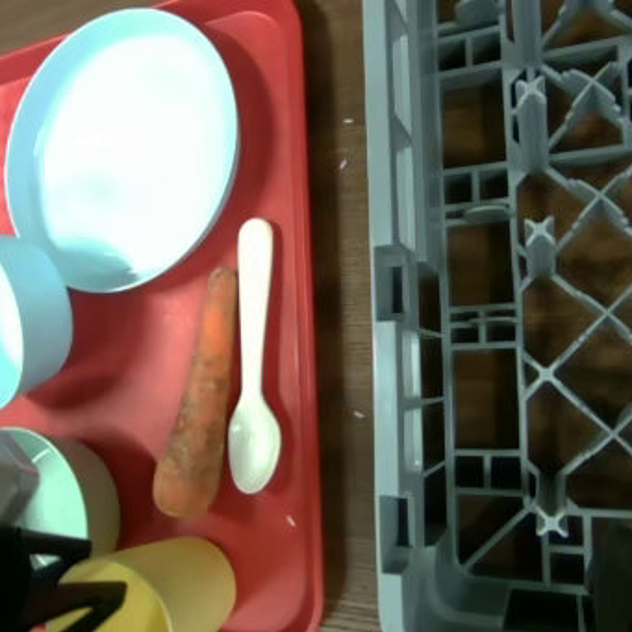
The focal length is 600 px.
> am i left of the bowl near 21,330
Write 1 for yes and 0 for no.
0
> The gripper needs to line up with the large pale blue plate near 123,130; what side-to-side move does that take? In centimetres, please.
left: 12.5 cm
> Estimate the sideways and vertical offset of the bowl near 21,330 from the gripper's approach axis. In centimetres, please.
left: 16.7 cm, then down: 7.2 cm
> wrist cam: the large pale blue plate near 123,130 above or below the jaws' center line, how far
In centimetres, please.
up: 2.7 cm
